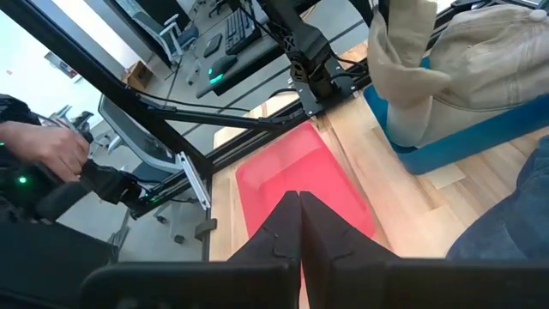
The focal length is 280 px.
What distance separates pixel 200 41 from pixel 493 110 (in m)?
3.970

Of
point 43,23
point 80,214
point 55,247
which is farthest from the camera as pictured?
point 80,214

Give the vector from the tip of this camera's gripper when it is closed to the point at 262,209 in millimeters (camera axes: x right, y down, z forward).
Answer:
(-30, 87, 449)

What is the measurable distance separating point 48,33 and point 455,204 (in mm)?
703

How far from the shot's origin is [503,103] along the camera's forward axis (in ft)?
1.112

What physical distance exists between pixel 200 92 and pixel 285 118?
0.452 metres

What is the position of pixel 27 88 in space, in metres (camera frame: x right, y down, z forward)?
(-3.571, -0.985, 4.009)

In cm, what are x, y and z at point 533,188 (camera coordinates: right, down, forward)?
(27.3, 3.3, 28.6)

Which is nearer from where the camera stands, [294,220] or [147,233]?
[294,220]

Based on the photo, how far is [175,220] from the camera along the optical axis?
2.164 meters

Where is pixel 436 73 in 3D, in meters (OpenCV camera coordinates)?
(0.187, -0.094, 0.314)

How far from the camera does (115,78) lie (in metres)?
0.556

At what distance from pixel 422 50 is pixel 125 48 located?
4.989 metres

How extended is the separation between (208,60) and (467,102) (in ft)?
3.334

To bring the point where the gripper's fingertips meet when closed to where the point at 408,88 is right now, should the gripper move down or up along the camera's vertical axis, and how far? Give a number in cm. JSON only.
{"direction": "up", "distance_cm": 10.0}

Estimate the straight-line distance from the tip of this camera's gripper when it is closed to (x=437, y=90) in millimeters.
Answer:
304

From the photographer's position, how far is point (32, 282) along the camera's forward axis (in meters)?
1.764

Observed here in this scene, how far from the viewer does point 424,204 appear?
0.396m

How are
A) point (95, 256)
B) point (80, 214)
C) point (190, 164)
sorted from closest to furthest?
point (190, 164) → point (95, 256) → point (80, 214)

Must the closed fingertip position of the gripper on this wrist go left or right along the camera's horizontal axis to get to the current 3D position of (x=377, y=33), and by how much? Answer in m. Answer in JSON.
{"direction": "right", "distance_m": 0.115}

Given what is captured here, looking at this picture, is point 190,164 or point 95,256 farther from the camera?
point 95,256

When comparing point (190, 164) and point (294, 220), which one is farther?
point (190, 164)

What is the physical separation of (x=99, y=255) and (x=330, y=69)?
245.2 centimetres

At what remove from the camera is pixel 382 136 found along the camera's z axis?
0.514 meters

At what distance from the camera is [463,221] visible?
14.01 inches

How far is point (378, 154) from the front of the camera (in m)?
0.494

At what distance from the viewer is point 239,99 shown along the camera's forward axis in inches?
107.30
